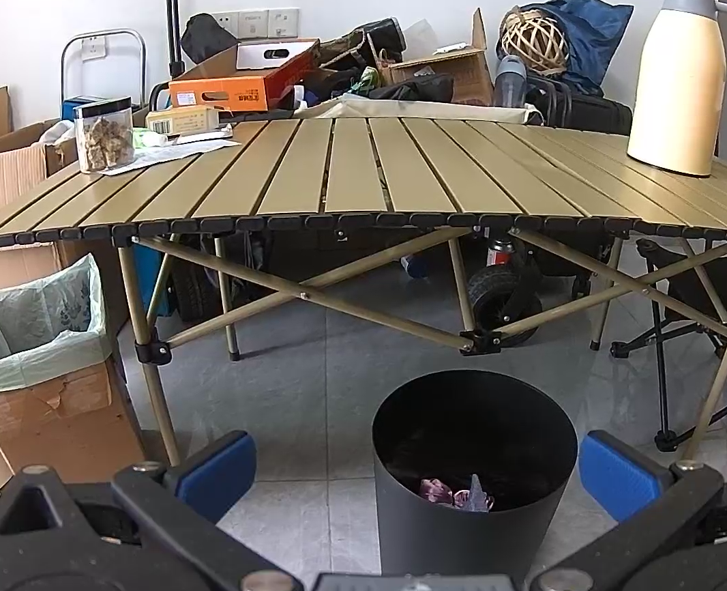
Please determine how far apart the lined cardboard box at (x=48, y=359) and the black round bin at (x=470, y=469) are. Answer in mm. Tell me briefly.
Somewhere around 577 mm.
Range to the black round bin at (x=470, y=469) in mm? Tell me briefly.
675 mm from the camera.
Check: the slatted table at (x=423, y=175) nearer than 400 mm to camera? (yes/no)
no
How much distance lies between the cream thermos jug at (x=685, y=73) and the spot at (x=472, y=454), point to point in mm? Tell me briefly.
Roughly 631 mm in a straight line.
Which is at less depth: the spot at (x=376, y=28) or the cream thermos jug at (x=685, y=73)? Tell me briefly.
That's the cream thermos jug at (x=685, y=73).
